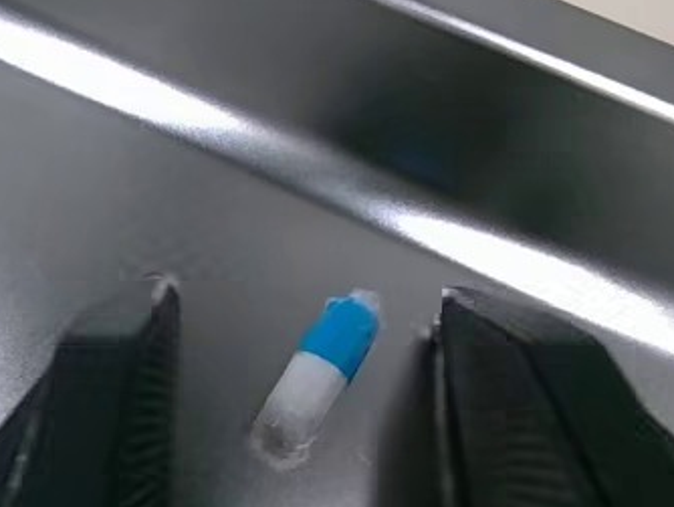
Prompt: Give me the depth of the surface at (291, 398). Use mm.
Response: That's 95 millimetres.

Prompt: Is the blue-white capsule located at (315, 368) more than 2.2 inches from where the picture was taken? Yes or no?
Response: Yes

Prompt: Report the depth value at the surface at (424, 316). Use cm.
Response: 10.8 centimetres.

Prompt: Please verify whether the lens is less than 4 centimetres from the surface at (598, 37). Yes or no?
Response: No

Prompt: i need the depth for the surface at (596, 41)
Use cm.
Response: Its depth is about 10.0 centimetres.

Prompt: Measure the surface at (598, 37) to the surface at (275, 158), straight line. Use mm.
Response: I get 46 millimetres.

